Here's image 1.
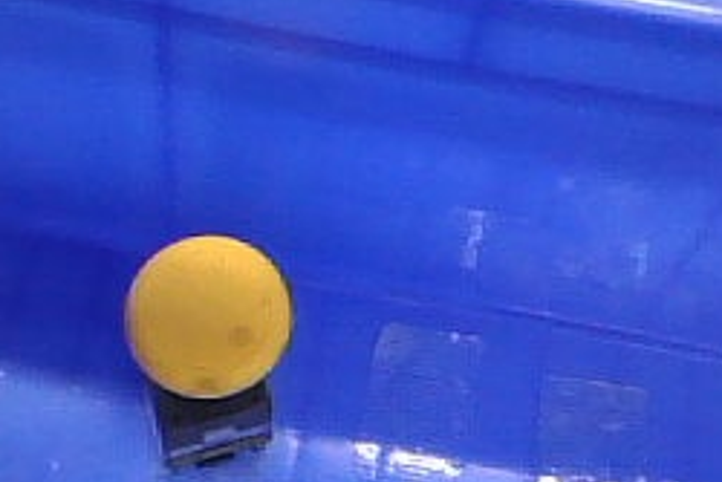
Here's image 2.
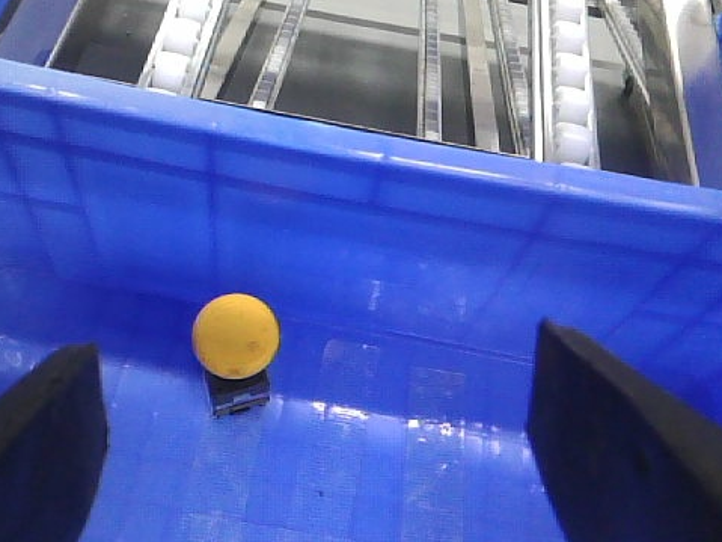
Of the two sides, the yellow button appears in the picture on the left.
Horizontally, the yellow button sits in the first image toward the left.
